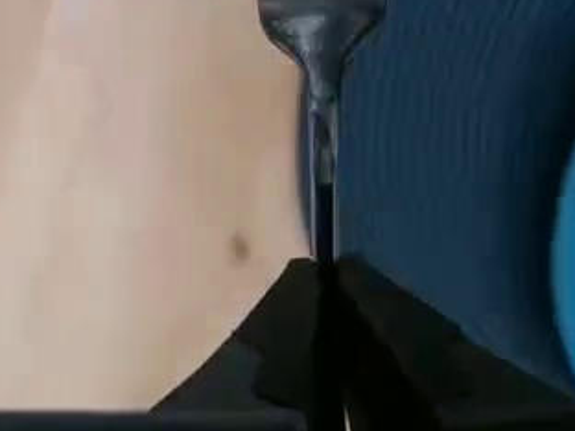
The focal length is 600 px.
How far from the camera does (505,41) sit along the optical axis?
0.737ft

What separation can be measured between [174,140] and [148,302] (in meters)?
0.068

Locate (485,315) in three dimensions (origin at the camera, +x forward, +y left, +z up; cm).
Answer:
(26.2, -8.5, -4.3)

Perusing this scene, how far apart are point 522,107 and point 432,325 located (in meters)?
0.181

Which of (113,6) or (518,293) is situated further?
(518,293)

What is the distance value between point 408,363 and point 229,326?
191mm

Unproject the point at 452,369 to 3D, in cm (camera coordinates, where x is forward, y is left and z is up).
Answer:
(6.6, -1.8, -1.6)

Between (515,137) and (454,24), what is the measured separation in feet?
0.170

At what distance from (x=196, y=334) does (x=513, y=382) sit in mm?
200

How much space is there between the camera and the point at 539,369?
0.897 feet

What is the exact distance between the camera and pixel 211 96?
220 mm

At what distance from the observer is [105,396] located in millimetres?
256

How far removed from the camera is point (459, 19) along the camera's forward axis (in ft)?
0.721

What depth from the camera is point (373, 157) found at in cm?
23.2

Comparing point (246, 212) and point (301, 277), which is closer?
point (301, 277)

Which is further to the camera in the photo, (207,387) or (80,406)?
(80,406)

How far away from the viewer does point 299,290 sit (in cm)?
8.9

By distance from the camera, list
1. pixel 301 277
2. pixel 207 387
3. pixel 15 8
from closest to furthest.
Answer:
pixel 207 387
pixel 301 277
pixel 15 8

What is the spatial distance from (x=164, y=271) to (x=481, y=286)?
13.3cm

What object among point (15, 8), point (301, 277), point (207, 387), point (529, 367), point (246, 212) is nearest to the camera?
point (207, 387)

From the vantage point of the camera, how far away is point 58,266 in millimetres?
234

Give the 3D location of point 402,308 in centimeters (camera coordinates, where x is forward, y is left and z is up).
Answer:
(8.3, -1.6, -1.3)

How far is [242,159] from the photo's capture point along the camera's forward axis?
229 mm
